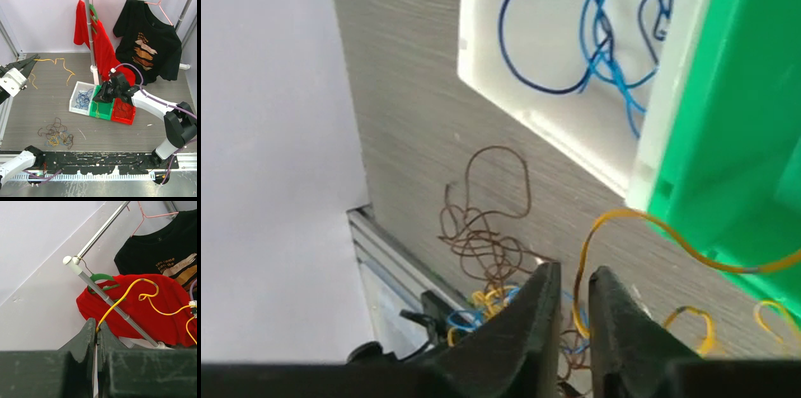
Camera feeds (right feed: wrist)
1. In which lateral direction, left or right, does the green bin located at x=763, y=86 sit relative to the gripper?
right
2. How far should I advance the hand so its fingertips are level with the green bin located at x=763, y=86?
5.7 centimetres
